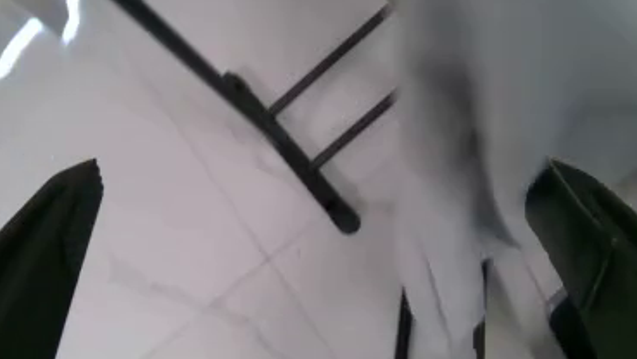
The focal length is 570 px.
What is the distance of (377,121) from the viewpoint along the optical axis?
3.353 ft

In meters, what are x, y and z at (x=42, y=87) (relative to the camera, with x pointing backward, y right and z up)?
(-1.256, -0.643, 0.215)

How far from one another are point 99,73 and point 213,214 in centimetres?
45.2

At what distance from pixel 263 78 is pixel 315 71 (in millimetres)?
110

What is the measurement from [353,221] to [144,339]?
451mm

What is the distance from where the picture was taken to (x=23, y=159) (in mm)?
1218

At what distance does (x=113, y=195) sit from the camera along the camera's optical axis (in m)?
1.124

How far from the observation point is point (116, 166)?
1.150 metres

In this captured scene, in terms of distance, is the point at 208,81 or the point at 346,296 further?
the point at 346,296

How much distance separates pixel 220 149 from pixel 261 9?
0.307 m

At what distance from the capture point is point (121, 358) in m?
1.027

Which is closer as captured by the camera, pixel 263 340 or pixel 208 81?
pixel 208 81

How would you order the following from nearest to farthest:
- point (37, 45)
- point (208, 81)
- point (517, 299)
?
point (517, 299)
point (208, 81)
point (37, 45)

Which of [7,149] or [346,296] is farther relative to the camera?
[7,149]

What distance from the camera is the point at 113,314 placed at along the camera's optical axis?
1056 millimetres

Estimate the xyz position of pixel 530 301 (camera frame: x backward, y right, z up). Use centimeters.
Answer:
(-63.8, 23.3, -13.5)

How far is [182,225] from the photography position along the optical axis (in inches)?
42.33

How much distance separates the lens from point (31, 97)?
1.255 metres

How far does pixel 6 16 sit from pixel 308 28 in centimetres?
69.9

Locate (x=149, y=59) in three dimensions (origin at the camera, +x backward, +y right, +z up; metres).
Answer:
(-1.202, -0.370, 0.261)

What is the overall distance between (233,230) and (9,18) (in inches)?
29.28

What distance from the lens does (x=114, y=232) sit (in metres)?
1.108

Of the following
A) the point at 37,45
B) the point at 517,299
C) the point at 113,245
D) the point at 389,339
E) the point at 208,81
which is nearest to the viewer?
the point at 517,299
